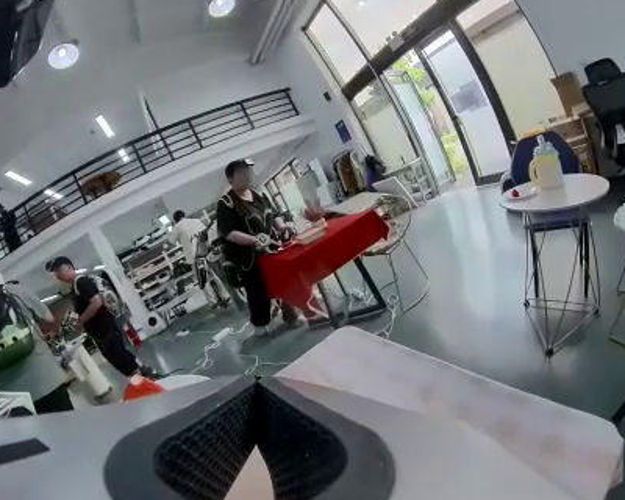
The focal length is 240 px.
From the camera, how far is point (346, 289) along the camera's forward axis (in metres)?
2.301

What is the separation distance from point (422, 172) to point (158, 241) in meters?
4.945

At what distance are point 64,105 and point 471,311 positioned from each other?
23.330 feet

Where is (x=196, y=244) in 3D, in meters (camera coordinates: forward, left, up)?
(3.203, 1.702, 0.093)

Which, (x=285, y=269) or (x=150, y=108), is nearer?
(x=285, y=269)

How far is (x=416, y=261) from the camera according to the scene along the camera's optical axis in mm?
2292

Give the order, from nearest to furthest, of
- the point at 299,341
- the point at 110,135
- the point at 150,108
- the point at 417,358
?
the point at 417,358
the point at 299,341
the point at 150,108
the point at 110,135

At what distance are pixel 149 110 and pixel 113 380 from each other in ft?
16.923

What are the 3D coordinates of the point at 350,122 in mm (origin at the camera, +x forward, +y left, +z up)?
(4390, -808, 2446)

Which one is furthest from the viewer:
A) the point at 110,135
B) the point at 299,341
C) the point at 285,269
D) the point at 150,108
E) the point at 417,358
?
the point at 110,135

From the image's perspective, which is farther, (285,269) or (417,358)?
(285,269)

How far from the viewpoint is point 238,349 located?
2.073m

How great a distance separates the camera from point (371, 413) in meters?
0.160

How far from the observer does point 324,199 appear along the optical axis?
5.491m

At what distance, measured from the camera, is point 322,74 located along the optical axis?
4201mm

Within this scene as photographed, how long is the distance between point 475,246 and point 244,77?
5566mm

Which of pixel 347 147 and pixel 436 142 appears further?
pixel 347 147

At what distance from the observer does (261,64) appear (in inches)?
190.01

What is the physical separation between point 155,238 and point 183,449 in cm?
475.1

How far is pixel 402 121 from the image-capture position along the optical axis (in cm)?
381.6

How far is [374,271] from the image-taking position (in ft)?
8.366

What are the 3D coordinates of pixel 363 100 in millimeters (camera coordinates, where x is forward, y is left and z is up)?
(4220, -1062, 2825)

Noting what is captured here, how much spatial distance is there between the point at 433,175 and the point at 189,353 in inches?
179.31
